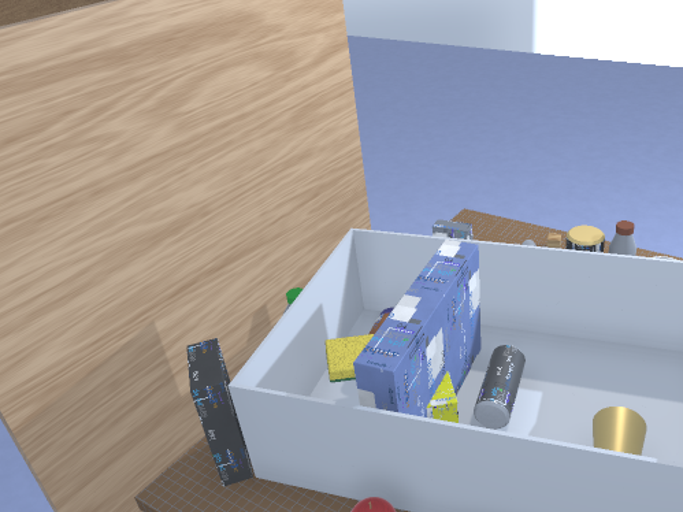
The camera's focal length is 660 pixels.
I want to know how far the surface at (617, 314) is from the camera.
A) 495 mm
B) 1016 mm
B
Compare the depth of the box @ (424, 336) and the surface at (604, 493). Which is farther?
A) the surface at (604, 493)
B) the box @ (424, 336)
B
Tell me the distance between the box @ (424, 336) and the surface at (527, 366).
A) 98 mm
B) 167 mm
C) 282 mm
C
How far off is the can @ (500, 386) from whoever took this picture?
A) 3322 mm
B) 927 mm
C) 1755 mm
B
Say whether the surface at (386, 277) is located less than 3000 mm from the camera that shot this.
A) Yes
B) No
A
